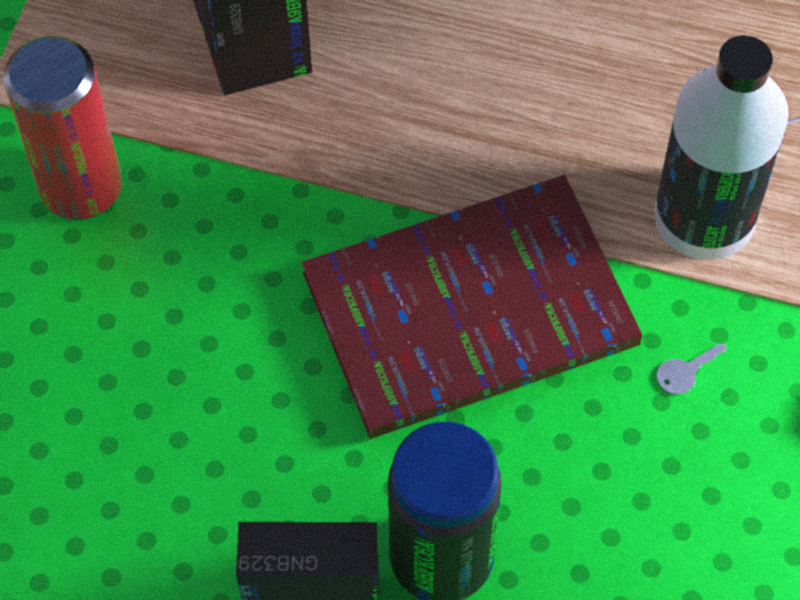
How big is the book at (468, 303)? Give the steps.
Physical size ≈ 17.8 cm
Endpoints: (334, 351), (604, 256)
Size in the image = √((604 - 334)² + (351 - 256)²) = 286 px
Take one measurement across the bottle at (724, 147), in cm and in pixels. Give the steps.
Physical size ≈ 6.3 cm
Endpoints: (671, 131), (774, 162)
Size in the image = √((774 - 671)² + (162 - 131)²) = 108 px
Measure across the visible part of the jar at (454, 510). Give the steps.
Physical size ≈ 5.9 cm
Endpoints: (388, 510), (498, 510)
Size in the image = 498 - 388 = 110 px
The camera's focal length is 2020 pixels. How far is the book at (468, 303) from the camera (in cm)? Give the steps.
Depth = focal length · physical size / size in the image = 2020 · 17.8 / 286 = 125.7 cm
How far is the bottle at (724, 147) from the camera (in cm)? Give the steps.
Depth = focal length · physical size / size in the image = 2020 · 6.3 / 108 = 117.8 cm
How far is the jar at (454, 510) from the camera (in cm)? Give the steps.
Depth = focal length · physical size / size in the image = 2020 · 5.9 / 110 = 108.3 cm
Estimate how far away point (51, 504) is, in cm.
119.5
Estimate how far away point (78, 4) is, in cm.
135.7
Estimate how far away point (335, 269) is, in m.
1.247
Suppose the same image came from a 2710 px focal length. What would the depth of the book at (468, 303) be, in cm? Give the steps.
Depth = focal length · physical size / size in the image = 2710 · 17.8 / 286 = 168.7 cm
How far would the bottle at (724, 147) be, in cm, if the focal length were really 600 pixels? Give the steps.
Depth = focal length · physical size / size in the image = 600 · 6.3 / 108 = 35.0 cm
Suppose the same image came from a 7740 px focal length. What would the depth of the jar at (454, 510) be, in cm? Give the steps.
Depth = focal length · physical size / size in the image = 7740 · 5.9 / 110 = 415.1 cm
